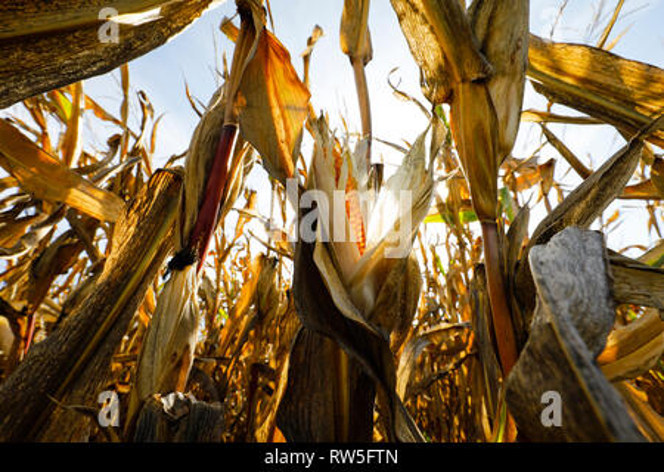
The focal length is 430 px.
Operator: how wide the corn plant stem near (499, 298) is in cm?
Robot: Approximately 2.1 centimetres
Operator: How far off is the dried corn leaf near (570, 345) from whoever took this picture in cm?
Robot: Approximately 32.6 centimetres
